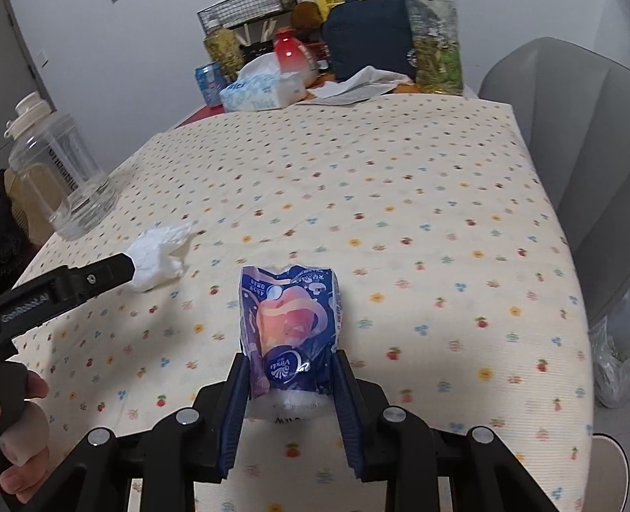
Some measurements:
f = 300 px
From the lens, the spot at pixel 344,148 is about 13 in away.
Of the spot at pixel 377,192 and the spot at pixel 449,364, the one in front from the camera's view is the spot at pixel 449,364.
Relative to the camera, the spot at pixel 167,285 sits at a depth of 9 in.
